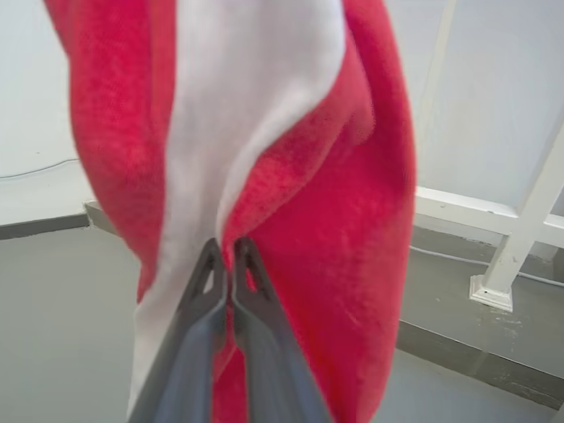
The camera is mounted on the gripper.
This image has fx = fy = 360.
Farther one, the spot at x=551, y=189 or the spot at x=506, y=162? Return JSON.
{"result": "spot at x=506, y=162"}
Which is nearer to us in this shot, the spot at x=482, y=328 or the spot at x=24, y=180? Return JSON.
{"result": "spot at x=482, y=328"}
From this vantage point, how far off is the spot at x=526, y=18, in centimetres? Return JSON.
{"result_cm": 72.1}
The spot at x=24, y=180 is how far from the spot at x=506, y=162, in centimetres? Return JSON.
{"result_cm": 119.1}
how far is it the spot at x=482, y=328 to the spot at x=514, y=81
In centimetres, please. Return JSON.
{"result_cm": 48.2}
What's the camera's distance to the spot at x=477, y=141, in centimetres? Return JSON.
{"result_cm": 85.1}
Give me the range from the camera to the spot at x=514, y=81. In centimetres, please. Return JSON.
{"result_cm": 77.5}
